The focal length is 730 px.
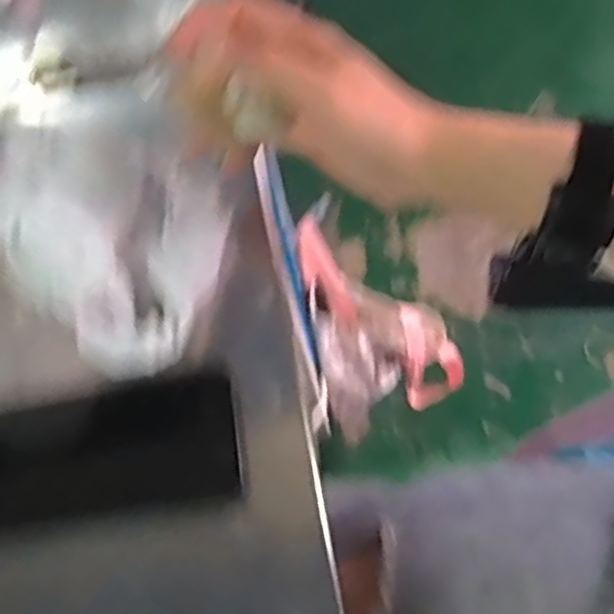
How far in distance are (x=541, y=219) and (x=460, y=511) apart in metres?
0.17

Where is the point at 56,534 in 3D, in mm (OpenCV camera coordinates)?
(-113, 104, 340)

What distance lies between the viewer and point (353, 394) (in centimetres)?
101.0

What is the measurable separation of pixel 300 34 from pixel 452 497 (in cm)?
27.0

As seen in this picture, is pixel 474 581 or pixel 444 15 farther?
pixel 444 15

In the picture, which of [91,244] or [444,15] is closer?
[91,244]

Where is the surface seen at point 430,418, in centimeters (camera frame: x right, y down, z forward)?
(19.7, 17.8, 114.4)

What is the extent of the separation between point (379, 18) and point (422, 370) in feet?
3.84

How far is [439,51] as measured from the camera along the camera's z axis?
1837 mm

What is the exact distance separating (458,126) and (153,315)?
183 millimetres

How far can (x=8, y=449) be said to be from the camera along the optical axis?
364mm

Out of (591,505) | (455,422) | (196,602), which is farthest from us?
(455,422)

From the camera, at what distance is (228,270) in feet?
1.32

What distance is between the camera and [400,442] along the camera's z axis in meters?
1.08

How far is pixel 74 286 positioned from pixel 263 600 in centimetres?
18.5

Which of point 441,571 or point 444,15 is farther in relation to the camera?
point 444,15

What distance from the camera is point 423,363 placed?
3.225 ft

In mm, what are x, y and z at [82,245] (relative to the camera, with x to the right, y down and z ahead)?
(-115, -31, 393)

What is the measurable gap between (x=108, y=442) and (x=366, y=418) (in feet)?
2.63

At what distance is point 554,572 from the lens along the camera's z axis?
0.38 metres

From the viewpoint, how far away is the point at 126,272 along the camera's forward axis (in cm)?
39.6

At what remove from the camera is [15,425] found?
1.218ft

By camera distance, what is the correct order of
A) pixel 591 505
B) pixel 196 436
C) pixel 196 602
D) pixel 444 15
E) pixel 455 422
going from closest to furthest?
pixel 196 602 → pixel 196 436 → pixel 591 505 → pixel 455 422 → pixel 444 15
